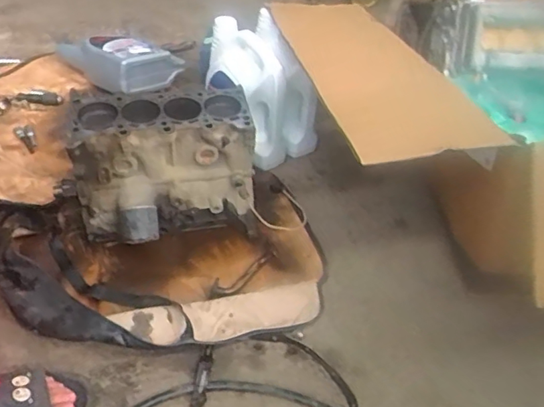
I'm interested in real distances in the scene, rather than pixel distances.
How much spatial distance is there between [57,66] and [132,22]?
1.091ft

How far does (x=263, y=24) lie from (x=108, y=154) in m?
0.497

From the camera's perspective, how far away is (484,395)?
0.810 m

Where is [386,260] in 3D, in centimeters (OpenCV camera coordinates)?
(23.3, 11.6, 103.8)

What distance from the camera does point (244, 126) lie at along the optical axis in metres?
0.917

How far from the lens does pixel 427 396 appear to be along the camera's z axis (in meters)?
0.814

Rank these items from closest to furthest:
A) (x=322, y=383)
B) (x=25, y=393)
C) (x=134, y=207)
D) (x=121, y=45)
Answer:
(x=25, y=393)
(x=322, y=383)
(x=134, y=207)
(x=121, y=45)

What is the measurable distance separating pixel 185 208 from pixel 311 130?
0.417 meters

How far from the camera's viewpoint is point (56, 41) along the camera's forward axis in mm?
1613

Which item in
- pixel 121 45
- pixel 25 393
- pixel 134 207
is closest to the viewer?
pixel 25 393

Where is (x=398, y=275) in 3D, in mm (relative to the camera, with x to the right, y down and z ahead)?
(251, 143, 1014)

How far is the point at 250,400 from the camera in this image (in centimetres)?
78.8

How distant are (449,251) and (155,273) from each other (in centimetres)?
57.8

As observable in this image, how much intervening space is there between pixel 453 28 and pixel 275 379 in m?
0.821

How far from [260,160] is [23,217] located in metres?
0.507

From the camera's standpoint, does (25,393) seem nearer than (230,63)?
Yes

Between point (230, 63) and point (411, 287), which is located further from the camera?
point (230, 63)

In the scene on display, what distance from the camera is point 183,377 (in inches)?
31.47

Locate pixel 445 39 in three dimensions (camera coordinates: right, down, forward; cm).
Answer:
(38.4, -36.3, 112.8)

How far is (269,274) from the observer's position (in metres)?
0.948

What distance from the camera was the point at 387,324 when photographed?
3.088ft

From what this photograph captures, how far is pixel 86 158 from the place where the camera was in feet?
2.907

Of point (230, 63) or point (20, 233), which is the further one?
point (230, 63)
